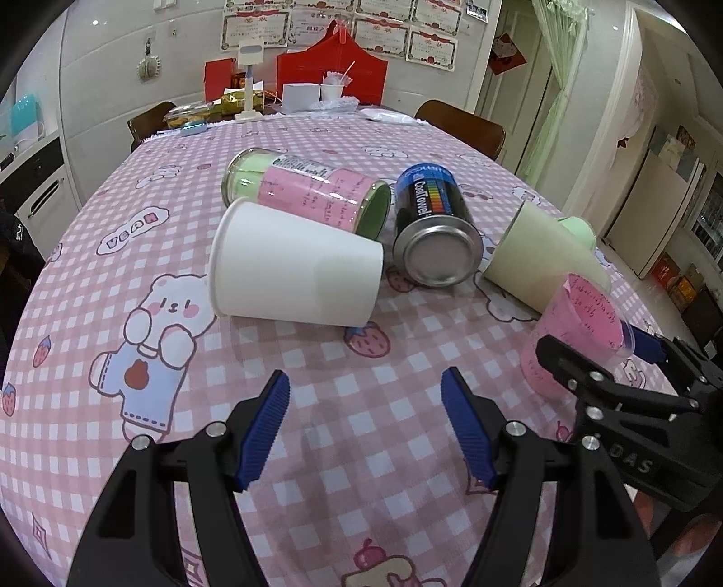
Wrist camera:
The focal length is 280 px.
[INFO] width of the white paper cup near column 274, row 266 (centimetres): 5.7
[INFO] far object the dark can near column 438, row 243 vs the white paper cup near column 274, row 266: dark can
